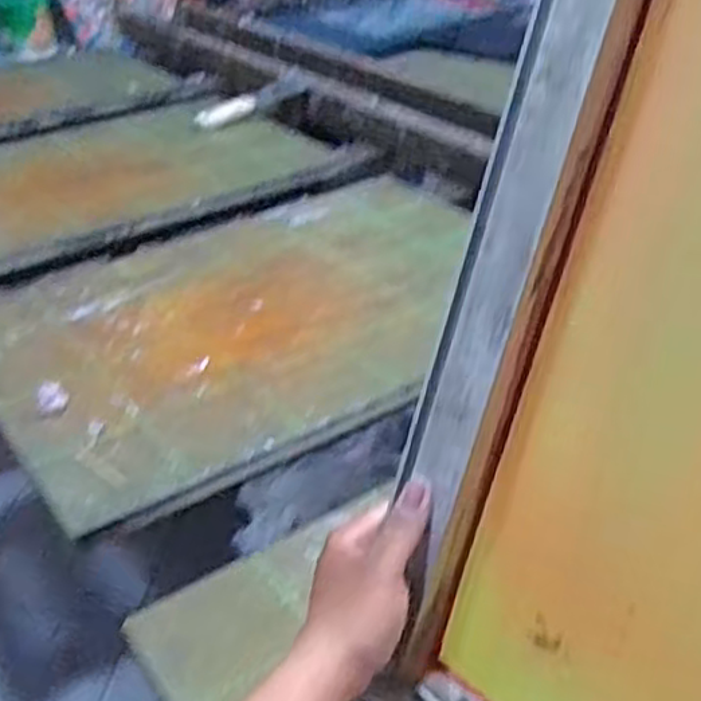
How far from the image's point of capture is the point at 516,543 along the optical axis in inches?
17.29

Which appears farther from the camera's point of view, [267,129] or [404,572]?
[267,129]

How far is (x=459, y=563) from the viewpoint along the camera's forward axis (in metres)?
0.467

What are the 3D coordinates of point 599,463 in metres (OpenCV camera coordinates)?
(0.115, 0.052, 0.408)

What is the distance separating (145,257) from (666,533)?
0.721m

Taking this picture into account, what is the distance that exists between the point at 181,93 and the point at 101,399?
888mm

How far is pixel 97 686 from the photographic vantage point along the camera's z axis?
1.556 metres

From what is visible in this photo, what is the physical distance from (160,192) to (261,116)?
260 millimetres

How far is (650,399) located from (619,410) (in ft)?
0.049

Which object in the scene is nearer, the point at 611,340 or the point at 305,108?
the point at 611,340

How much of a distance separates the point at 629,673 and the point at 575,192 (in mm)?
222

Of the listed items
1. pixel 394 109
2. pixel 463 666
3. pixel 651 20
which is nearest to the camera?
pixel 651 20

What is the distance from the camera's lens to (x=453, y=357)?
1.419ft

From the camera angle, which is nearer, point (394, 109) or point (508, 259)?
point (508, 259)

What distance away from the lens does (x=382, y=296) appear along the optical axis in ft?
2.935

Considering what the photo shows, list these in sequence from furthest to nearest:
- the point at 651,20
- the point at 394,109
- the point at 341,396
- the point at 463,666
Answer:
1. the point at 394,109
2. the point at 341,396
3. the point at 463,666
4. the point at 651,20

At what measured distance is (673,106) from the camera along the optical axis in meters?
0.372

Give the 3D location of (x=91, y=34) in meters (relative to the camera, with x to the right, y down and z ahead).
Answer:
(-0.694, -0.849, 2.299)

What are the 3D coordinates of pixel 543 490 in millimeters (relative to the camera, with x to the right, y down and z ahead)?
(93, 68, 426)

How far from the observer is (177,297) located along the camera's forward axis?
90.0cm

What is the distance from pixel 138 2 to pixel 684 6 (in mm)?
2232

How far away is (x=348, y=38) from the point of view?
1.668 m

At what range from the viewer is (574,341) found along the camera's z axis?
1.347 feet
